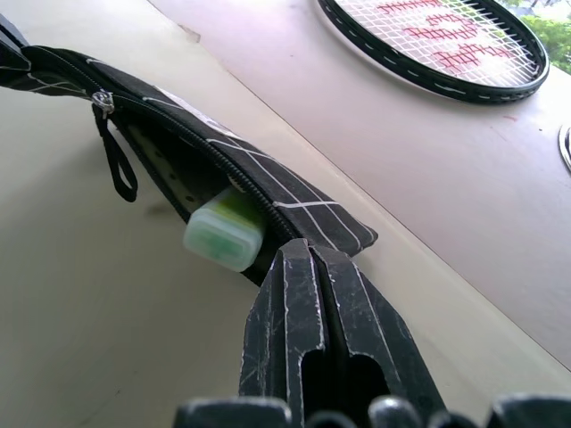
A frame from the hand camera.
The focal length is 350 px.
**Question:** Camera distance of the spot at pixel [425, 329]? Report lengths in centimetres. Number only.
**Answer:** 20

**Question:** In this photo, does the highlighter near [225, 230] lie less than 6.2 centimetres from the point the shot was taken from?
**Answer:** no

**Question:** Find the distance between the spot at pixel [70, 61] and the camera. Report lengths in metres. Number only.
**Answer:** 0.16

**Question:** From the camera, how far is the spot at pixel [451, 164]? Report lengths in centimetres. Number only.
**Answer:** 28

